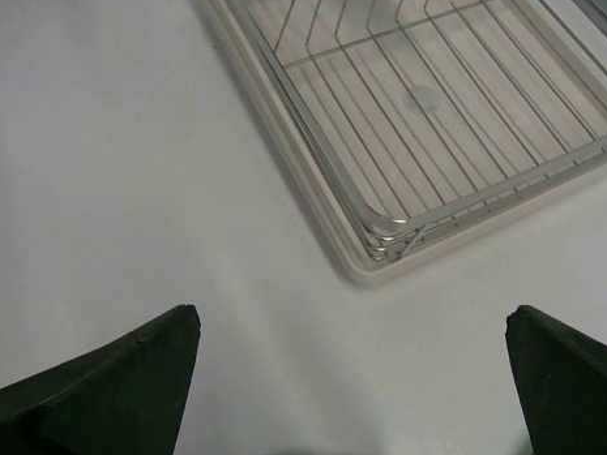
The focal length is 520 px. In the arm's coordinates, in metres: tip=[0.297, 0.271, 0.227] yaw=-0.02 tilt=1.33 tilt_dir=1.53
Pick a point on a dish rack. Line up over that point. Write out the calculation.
Dish rack: at (428, 97)
Spot straight below the gripper: (335, 428)
Gap right in the image ≈ 0.085 m
Gap up in the image ≈ 0.295 m
Image right, in the arm's axes = (cos(yaw), sin(yaw)) = (cos(-0.02), sin(-0.02)) = (1.000, -0.020)
Image up, in the arm's axes = (-sin(yaw), cos(yaw)) = (0.020, 1.000)
Move = gap right × image right + gap up × image up = 0.085 × (1.000, -0.020) + 0.295 × (0.020, 1.000) = (0.091, 0.293) m
Target = tip + move = (0.297, 0.271) + (0.091, 0.293) = (0.388, 0.564) m
Length of the move = √(0.091² + 0.293²) = 0.307 m
Lined up to begin with (within 0.02 m)? 0.307 ≥ 0.02, so no
